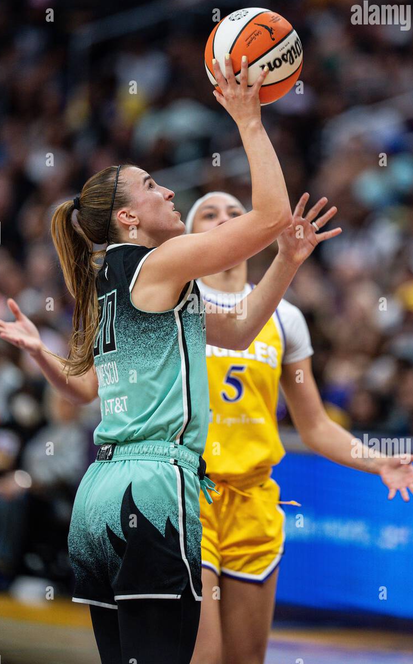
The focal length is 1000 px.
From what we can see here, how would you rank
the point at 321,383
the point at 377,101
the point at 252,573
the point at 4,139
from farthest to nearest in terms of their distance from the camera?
the point at 4,139, the point at 377,101, the point at 321,383, the point at 252,573

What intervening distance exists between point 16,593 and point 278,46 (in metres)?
5.48

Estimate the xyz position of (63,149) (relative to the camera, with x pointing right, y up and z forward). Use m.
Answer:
(-1.67, 2.14, 11.74)

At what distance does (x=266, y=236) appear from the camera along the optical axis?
10.4 feet

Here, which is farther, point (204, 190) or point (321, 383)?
point (204, 190)

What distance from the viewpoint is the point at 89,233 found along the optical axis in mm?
3565

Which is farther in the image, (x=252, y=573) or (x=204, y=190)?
(x=204, y=190)

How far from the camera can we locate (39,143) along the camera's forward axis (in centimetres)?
1195

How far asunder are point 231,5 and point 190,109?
4.87ft

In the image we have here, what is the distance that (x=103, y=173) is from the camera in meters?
3.56

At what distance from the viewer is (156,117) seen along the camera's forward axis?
37.0 ft

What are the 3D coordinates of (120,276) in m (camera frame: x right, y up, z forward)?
(-0.28, 0.18, 3.30)

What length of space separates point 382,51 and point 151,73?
2.78 meters

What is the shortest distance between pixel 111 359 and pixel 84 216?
0.57m

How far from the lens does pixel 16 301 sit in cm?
1015

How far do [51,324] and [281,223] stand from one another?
20.1ft

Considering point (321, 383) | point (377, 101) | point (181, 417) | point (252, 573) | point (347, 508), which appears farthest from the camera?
point (377, 101)

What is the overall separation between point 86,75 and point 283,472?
6966 mm

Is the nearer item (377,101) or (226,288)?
(226,288)

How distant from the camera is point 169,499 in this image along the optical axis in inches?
123

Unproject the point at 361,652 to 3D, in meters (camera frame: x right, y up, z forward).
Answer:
(0.96, -1.98, 6.22)

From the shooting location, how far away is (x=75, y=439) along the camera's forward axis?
7872 mm

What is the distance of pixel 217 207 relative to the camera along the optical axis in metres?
4.71
